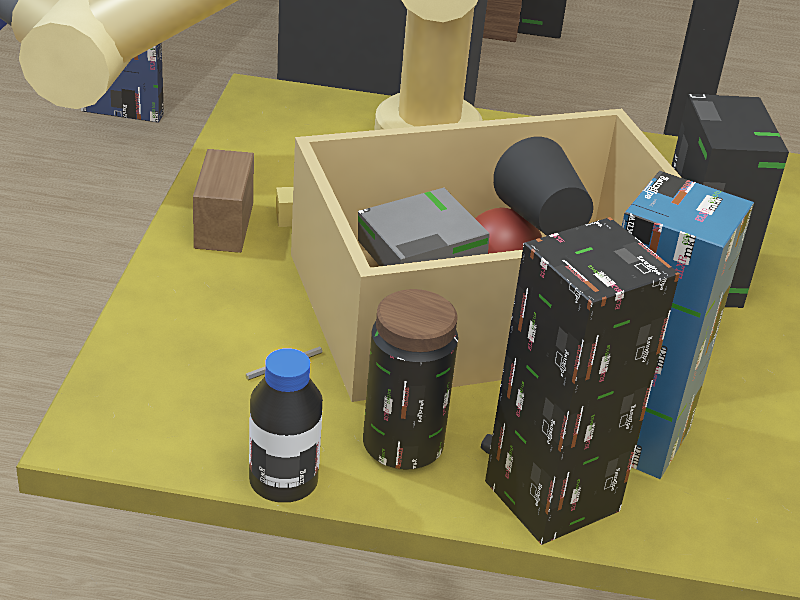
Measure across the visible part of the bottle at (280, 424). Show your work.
Physical size ~ 4.8 cm
Endpoints: (250, 424), (320, 426)
Size in the image = sqrt((320 - 250)**2 + (426 - 424)**2) = 70 px
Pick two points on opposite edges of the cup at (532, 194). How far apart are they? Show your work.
Physical size ~ 6.2 cm
Endpoints: (510, 207), (574, 170)
Size in the image = sqrt((574 - 510)**2 + (207 - 170)**2) = 74 px
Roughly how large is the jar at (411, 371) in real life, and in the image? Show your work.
Physical size ~ 13.3 cm
Endpoints: (403, 468), (418, 289)
Size in the image = sqrt((418 - 403)**2 + (468 - 289)**2) = 180 px
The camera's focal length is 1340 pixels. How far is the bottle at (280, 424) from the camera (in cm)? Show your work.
Distance from the camera = focal length * physical size / size in the image = 1340 * 4.8 / 70 = 91.9 cm
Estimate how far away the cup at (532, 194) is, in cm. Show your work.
Distance from the camera = focal length * physical size / size in the image = 1340 * 6.2 / 74 = 112.3 cm
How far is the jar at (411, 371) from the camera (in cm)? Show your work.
Distance from the camera = focal length * physical size / size in the image = 1340 * 13.3 / 180 = 99.0 cm
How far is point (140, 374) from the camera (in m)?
1.04
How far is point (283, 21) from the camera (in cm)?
272.1
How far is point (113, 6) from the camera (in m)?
1.16
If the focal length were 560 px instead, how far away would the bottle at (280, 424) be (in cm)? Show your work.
Distance from the camera = focal length * physical size / size in the image = 560 * 4.8 / 70 = 38.4 cm
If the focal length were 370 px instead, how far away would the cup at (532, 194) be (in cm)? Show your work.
Distance from the camera = focal length * physical size / size in the image = 370 * 6.2 / 74 = 31.0 cm
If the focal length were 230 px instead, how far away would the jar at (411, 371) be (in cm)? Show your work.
Distance from the camera = focal length * physical size / size in the image = 230 * 13.3 / 180 = 17.0 cm
